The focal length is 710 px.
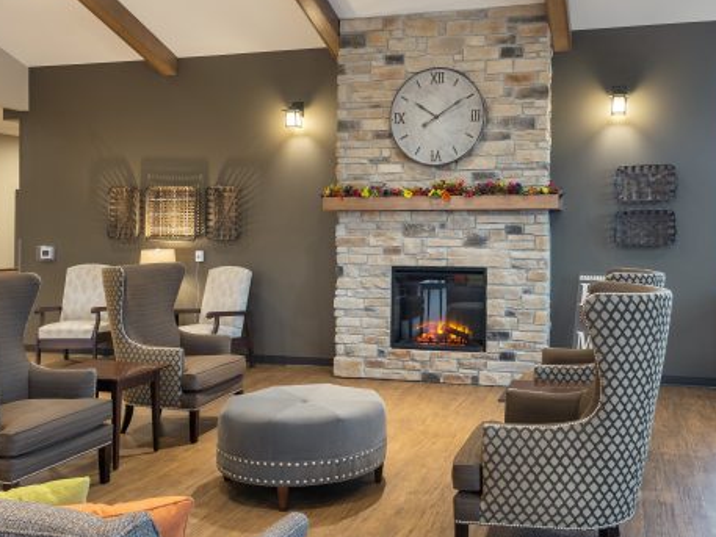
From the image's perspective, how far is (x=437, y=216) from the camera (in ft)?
19.7

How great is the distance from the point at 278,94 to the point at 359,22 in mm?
1086

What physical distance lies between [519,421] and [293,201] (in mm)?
3952

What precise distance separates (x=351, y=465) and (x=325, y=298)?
3.34 metres

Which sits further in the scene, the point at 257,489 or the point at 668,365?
the point at 668,365

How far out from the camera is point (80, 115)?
7.50 m

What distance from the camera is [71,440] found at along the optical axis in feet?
11.7

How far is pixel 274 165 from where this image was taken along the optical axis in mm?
6787

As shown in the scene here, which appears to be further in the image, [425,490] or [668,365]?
[668,365]

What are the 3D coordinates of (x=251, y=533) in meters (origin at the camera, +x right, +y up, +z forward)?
(-0.44, -1.12, 3.15)

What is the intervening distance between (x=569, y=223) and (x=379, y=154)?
1.73 metres

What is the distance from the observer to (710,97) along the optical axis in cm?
548

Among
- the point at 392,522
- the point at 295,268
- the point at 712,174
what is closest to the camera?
the point at 392,522

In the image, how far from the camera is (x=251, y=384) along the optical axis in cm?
605

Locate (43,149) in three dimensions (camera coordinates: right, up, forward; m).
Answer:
(-3.22, 1.24, 7.68)

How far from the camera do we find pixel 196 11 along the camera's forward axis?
632 centimetres

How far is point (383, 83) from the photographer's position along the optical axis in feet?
20.1

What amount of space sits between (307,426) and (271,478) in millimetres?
281

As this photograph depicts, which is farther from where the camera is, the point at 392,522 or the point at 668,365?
the point at 668,365

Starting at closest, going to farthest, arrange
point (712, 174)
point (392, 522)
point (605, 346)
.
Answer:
point (605, 346)
point (392, 522)
point (712, 174)

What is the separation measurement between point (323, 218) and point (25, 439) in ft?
12.2

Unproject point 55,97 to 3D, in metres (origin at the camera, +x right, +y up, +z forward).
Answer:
(-3.07, 1.76, 7.59)

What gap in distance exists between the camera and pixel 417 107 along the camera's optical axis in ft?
19.7
